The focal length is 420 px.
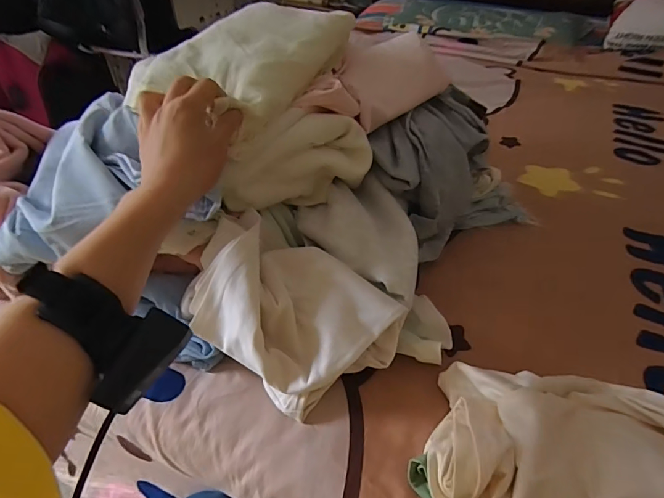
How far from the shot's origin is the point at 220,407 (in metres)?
0.436

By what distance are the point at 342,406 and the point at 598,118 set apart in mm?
917

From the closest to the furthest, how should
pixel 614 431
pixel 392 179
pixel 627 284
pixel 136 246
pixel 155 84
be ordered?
pixel 136 246
pixel 614 431
pixel 155 84
pixel 392 179
pixel 627 284

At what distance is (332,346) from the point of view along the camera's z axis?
1.355 feet

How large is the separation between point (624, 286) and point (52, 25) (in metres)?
1.863

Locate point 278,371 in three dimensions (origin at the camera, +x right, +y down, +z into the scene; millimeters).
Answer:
(-54, 122, 424)

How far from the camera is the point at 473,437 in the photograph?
1.118 ft

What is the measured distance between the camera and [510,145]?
889 millimetres

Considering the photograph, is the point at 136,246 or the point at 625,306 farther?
the point at 625,306

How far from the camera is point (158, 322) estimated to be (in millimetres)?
298

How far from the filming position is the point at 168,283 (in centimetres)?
50.6

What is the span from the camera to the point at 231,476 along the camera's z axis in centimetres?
40.9

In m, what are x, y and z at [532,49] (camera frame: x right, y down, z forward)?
(0.613, -0.609, 1.295)

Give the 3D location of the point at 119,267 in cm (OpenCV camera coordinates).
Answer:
(-15.3, 1.3, 30.5)

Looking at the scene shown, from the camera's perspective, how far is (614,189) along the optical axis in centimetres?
77.9

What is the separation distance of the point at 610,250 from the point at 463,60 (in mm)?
909

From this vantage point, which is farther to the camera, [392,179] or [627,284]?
[627,284]

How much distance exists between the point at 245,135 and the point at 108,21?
51.05 inches

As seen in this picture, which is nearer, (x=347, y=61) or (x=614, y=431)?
(x=614, y=431)

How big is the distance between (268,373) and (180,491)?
8.93 inches

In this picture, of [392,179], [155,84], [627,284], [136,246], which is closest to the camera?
[136,246]

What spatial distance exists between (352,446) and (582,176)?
683 mm

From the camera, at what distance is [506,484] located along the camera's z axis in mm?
319
